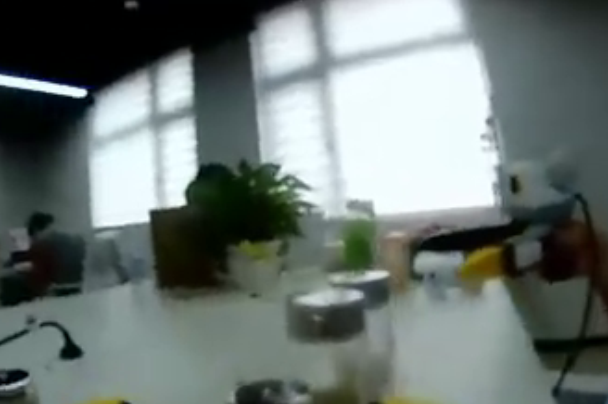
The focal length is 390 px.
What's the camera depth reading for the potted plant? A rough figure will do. 1070 millimetres.
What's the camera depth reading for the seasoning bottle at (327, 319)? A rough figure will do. 237 millimetres.
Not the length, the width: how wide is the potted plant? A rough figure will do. 324 millimetres.
